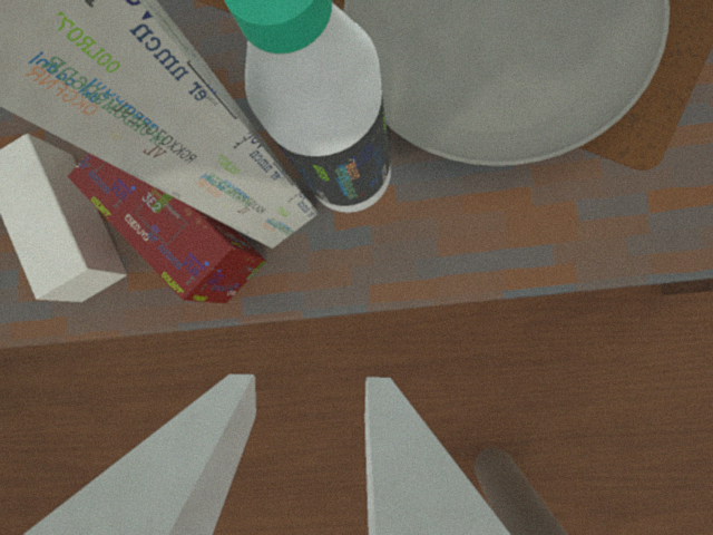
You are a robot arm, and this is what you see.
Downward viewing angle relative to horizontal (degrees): 80 deg
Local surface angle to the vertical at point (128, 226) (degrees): 90 deg
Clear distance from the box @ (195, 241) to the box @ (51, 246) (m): 0.023 m
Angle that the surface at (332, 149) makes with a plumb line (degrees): 0 deg
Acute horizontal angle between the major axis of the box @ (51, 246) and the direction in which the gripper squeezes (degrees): 59 deg
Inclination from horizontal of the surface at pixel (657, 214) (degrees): 0 deg
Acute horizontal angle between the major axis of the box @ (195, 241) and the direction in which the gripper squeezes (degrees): 43 deg
